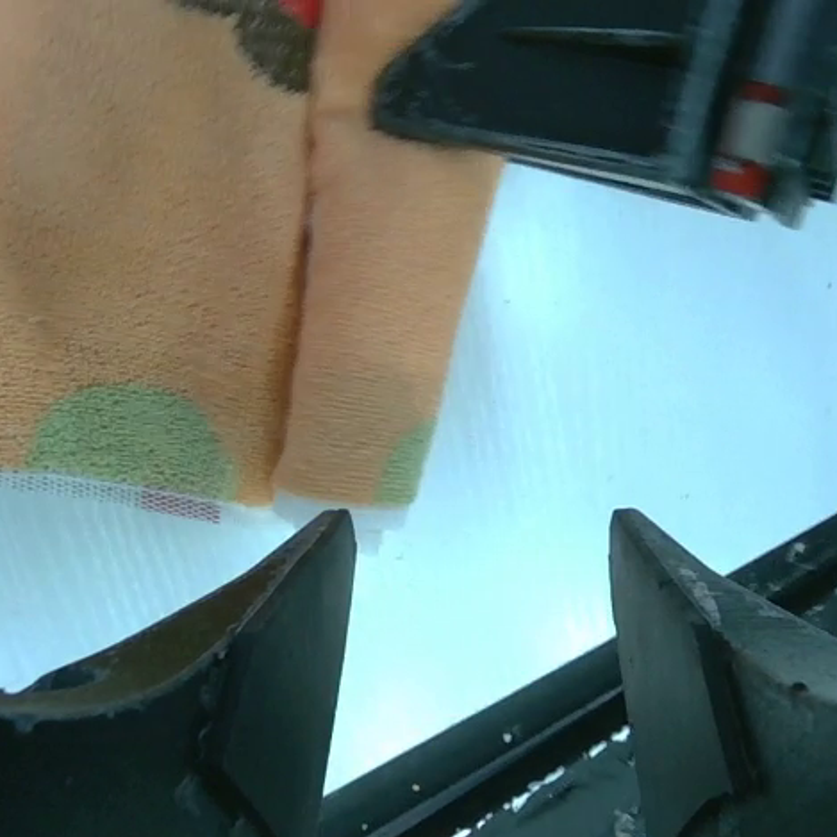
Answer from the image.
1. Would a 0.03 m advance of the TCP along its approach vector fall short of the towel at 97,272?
yes
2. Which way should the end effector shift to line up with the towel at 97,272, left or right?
left
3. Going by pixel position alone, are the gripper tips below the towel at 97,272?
yes
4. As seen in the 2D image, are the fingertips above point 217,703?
yes
